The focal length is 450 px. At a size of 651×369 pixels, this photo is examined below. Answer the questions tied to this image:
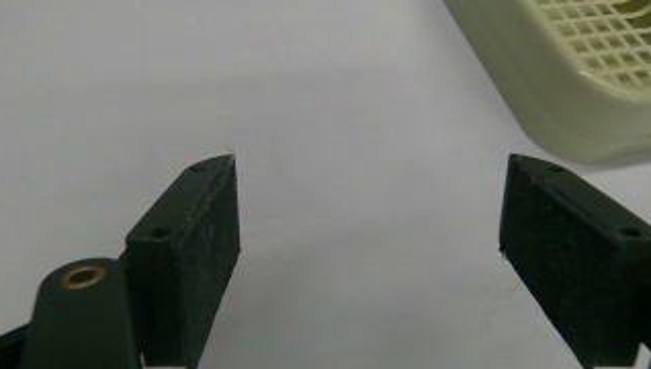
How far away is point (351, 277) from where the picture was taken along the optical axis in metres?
0.133

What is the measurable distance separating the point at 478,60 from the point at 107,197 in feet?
0.499

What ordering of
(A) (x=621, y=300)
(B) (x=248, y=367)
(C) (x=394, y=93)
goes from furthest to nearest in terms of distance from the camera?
(C) (x=394, y=93)
(B) (x=248, y=367)
(A) (x=621, y=300)

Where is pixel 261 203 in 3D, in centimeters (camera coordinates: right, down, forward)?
(-2.0, 0.6, 14.2)

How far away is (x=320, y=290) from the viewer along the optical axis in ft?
0.426

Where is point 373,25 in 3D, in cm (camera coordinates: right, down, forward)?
(2.1, -6.9, 19.0)

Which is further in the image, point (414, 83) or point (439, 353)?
point (414, 83)

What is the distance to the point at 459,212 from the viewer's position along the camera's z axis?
0.148 meters

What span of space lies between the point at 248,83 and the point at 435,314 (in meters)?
0.103

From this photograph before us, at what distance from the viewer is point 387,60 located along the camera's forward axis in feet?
0.592

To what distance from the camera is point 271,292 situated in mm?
128

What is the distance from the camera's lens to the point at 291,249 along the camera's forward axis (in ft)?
0.444

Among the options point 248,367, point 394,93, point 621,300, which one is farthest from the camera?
point 394,93

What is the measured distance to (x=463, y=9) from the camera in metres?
0.190

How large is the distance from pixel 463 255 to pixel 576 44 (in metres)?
0.104

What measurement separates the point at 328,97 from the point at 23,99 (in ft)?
0.352

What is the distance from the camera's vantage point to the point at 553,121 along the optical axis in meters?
0.157

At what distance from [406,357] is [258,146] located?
0.080 metres

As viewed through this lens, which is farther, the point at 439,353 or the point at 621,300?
the point at 439,353

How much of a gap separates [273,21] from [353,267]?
111 millimetres

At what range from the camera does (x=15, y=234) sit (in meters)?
0.128

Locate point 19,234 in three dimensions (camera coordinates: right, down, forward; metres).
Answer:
(-0.088, 0.014, 0.128)

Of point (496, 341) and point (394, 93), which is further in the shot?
point (394, 93)
